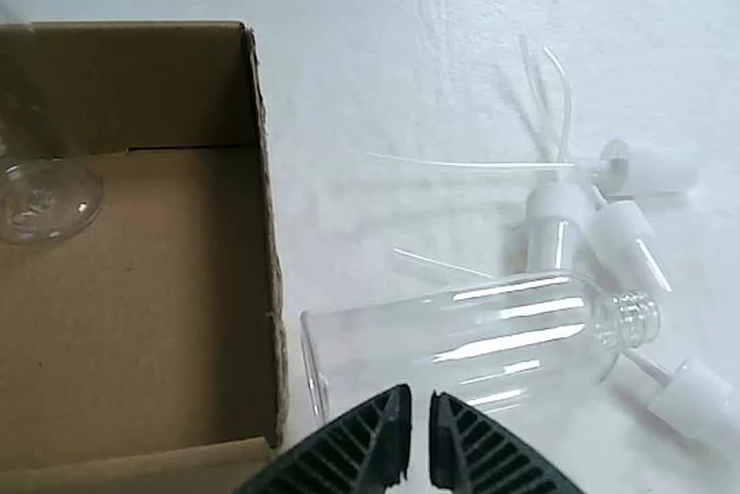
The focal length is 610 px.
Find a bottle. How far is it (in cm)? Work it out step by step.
Pixel: (506, 342)
Opposite edges: (307, 378), (658, 317)
Apparent size = sqrt((658 - 307)^2 + (378 - 317)^2) = 356 px
True size: about 12.5 cm
Distance = focal length * true size / apparent size = 610 * 12.5 / 356 = 21.4 cm
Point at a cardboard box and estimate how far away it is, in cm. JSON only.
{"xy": [143, 399], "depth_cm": 19.0}
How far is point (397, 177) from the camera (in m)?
0.25
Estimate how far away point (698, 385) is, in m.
0.20
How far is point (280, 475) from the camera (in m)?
0.10
